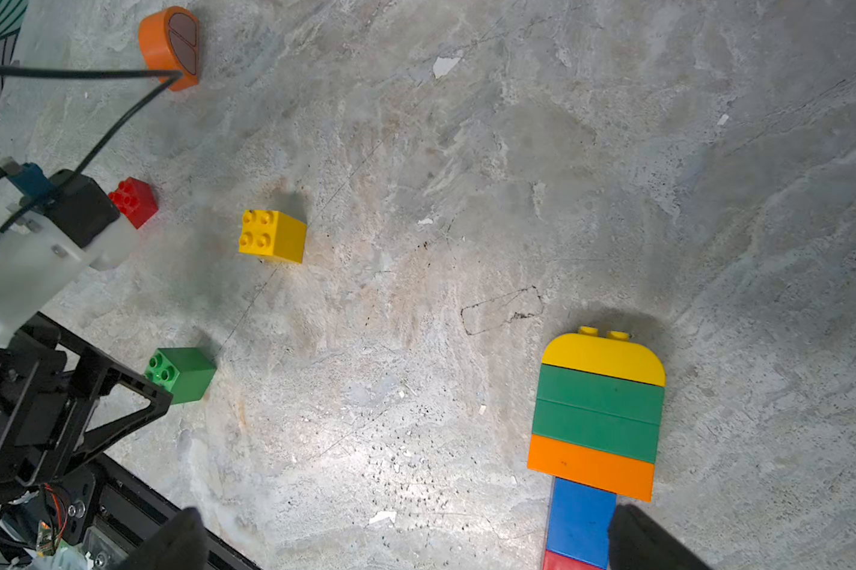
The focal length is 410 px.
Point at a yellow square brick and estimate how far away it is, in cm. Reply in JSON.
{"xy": [271, 231], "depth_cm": 31.0}
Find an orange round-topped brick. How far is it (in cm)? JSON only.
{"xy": [167, 33], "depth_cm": 36.6}
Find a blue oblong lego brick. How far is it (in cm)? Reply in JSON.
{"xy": [579, 506], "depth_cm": 22.7}
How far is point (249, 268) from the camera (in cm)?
35.2
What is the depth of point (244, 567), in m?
0.33
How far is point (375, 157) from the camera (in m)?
0.32
